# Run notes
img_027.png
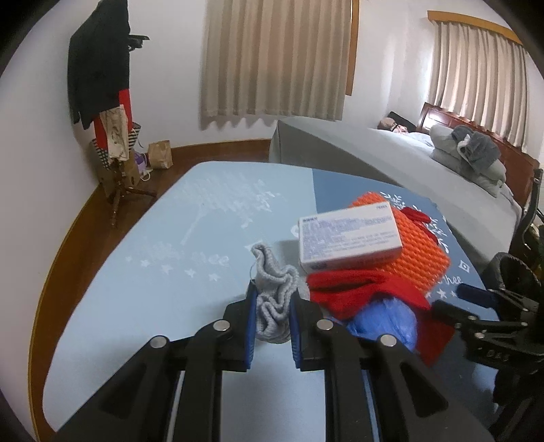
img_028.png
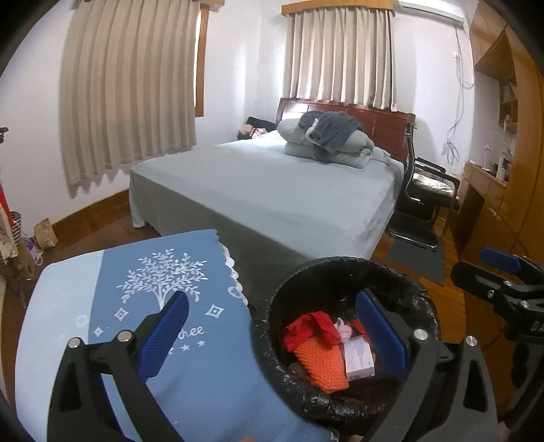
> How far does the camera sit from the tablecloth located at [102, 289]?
Approximately 0.326 m.
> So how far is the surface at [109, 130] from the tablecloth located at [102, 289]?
Approximately 1.830 m.
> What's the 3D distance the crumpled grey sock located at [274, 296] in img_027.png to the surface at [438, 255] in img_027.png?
Approximately 0.198 m.
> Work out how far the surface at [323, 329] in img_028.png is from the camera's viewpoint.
Approximately 0.373 m.
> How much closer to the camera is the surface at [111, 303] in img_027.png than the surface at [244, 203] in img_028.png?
0.633 m.
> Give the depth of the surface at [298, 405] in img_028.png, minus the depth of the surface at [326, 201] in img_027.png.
-0.163 m.
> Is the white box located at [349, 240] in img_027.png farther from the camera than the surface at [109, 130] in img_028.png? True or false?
False.
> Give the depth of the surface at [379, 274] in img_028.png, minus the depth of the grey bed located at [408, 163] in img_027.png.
-0.452 m.
